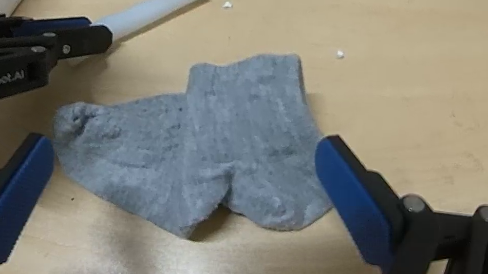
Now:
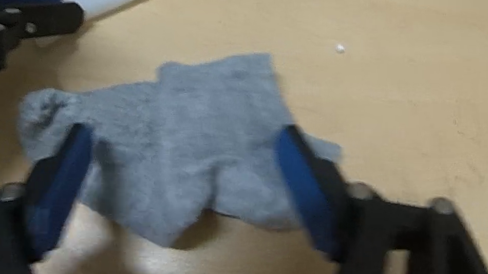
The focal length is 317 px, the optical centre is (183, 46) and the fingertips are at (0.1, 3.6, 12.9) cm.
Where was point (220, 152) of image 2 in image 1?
[238, 157]
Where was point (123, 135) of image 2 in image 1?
[145, 140]
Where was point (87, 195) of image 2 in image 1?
[114, 193]
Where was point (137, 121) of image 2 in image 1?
[159, 128]
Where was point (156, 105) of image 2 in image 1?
[185, 108]
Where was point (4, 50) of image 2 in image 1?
[47, 69]
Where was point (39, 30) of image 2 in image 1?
[73, 50]
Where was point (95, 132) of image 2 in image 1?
[120, 138]
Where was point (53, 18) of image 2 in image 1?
[85, 40]
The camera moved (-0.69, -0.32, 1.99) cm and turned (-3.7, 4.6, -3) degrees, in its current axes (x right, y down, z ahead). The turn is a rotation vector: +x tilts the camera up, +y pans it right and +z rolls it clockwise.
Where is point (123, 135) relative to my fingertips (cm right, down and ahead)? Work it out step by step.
Match in image 1: (145, 140)
Lens distortion: small
Corrected for the turn = (145, 140) rotated by (3.7, -4.6, 3) degrees = (115, 116)
Parallax in y = 116 - 135 = -19 px
Pixels from centre = 116 - 46 = 70 px
Depth = (focal length * move down - pixels from centre * move ahead) / parallax = (317 * (-0.32) - 70 * 1.99) / (-19) = (-101.44 - 139.3) / (-19) = -240.74 / (-19) = 12.7 cm
Right of the camera: about -2.5 cm
Down from the camera: about 3.7 cm
From the fingertips = (right, down, depth) - fingertips = (-2.5, 3.7, 12.7) - (0.1, 3.6, 12.9) = (-2.6, 0.1, -0.2) cm
Between the fingers? maybe
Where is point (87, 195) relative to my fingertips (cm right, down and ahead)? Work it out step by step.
Match in image 1: (114, 193)
Lens distortion: significant, but it mostly cancels in the depth
Corrected for the turn = (114, 193) rotated by (3.7, -4.6, 3) degrees = (82, 167)
Parallax in y = 167 - 195 = -28 px
Pixels from centre = 167 - 46 = 121 px
Depth = (focal length * move down - pixels from centre * move ahead) / parallax = (317 * (-0.32) - 121 * 1.99) / (-28) = (-101.44 - 240.79) / (-28) = -342.23 / (-28) = 12.2 cm
Right of the camera: about -4.2 cm
Down from the camera: about 6.5 cm
From the fingertips = (right, down, depth) - fingertips = (-4.2, 6.5, 12.2) - (0.1, 3.6, 12.9) = (-4.3, 2.9, -0.7) cm
Between the fingers? no
